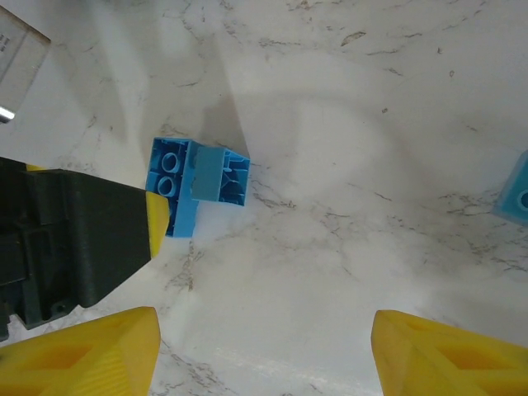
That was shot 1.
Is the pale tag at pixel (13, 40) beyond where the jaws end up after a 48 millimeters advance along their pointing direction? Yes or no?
yes
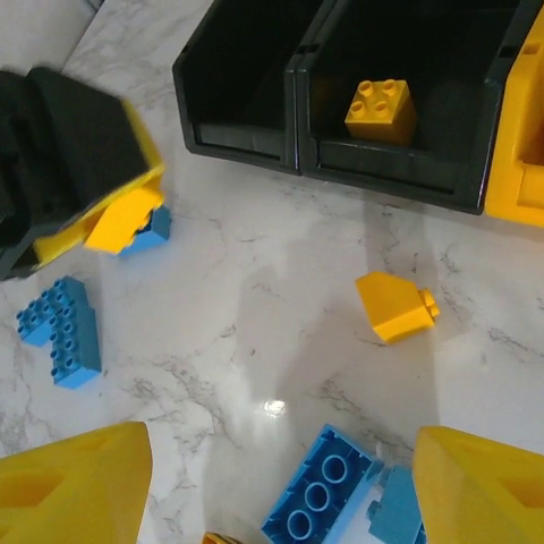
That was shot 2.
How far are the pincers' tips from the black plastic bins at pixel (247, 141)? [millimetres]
approx. 271 millimeters
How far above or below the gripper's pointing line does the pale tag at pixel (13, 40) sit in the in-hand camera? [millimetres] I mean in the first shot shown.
76 millimeters up
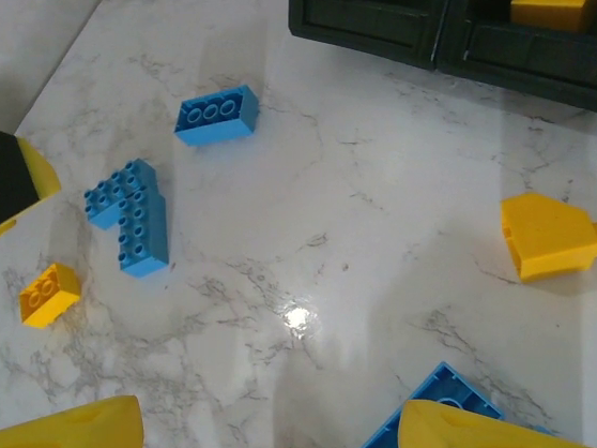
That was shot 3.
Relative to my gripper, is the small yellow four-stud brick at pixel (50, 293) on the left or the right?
left
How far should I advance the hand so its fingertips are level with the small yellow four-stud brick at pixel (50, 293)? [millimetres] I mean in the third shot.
approx. 227 millimeters
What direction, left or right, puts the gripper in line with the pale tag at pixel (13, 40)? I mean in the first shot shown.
left
